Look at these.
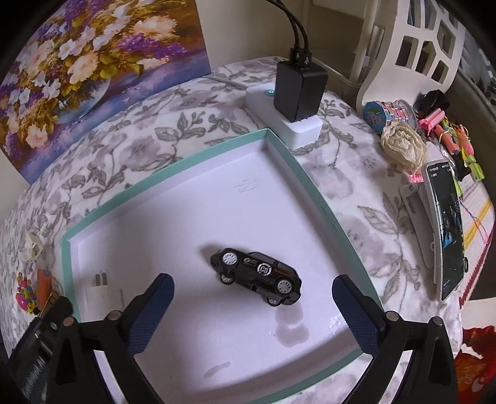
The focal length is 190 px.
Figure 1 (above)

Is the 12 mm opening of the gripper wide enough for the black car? Nope.
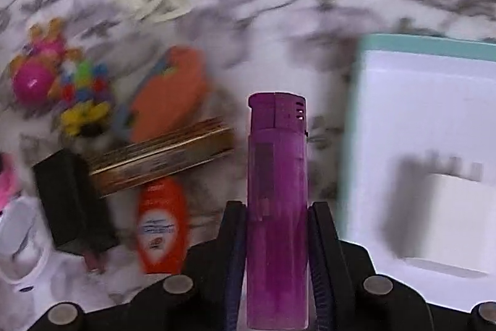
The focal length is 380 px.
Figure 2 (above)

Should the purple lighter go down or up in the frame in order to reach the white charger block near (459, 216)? Down.
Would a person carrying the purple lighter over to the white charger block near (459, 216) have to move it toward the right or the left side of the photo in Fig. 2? Right.
